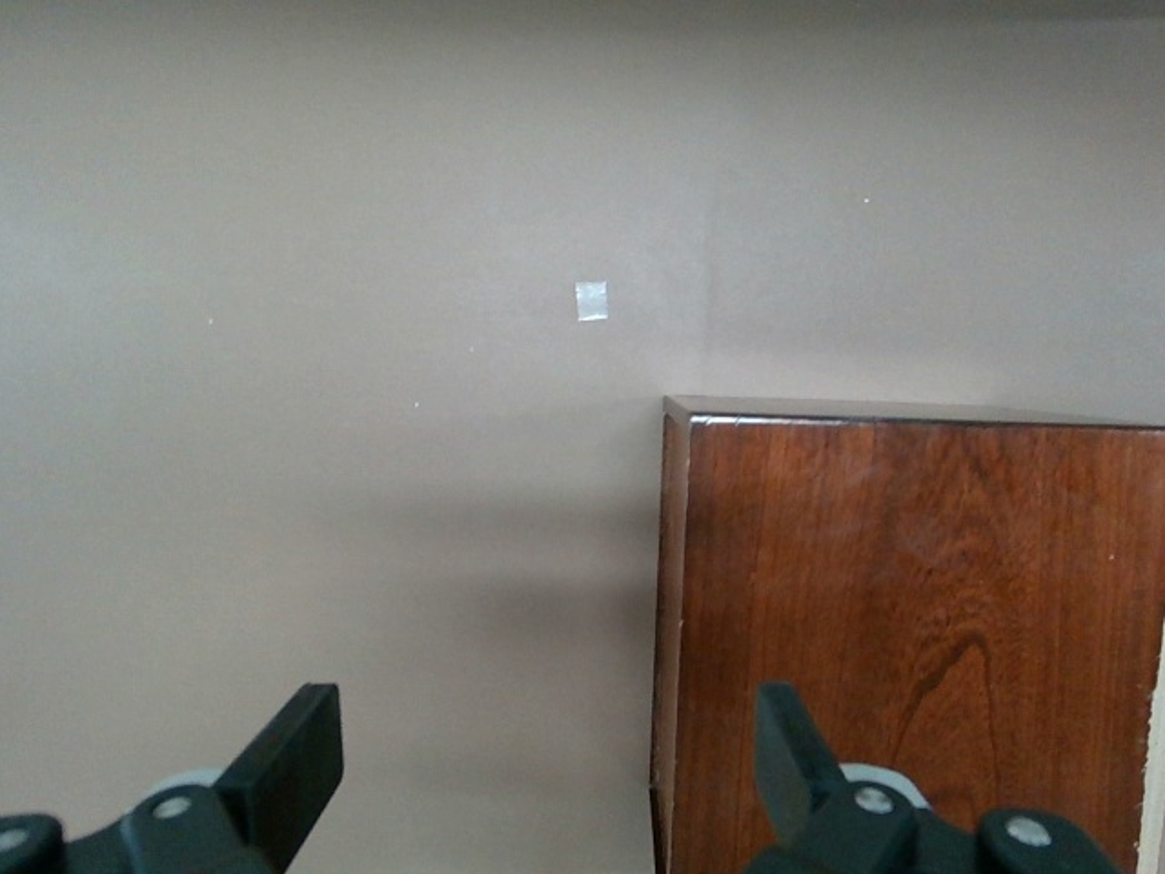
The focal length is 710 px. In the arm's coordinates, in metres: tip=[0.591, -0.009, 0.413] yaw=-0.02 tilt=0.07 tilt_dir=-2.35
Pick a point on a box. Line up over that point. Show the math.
Box: at (911, 619)
Going straight down, the gripper lands at: (599, 451)
Error right in the picture ≈ 0.171 m
Error up in the picture ≈ -0.063 m
Picture right, in the arm's axes = (cos(yaw), sin(yaw)) = (cos(-0.02), sin(-0.02)) = (1.000, -0.020)
Picture up, in the arm's axes = (-sin(yaw), cos(yaw)) = (0.020, 1.000)
Move = error right · picture right + error up · picture up = 0.171 · (1.000, -0.020) + (-0.063) · (0.020, 1.000) = (0.170, -0.066) m
Target = tip + move = (0.591, -0.009) + (0.170, -0.066) = (0.761, -0.075) m
Distance to move = √(0.170² + (-0.066)²) = 0.182 m
Lined up before the move (within 0.02 m)? 0.182 ≥ 0.02, so no
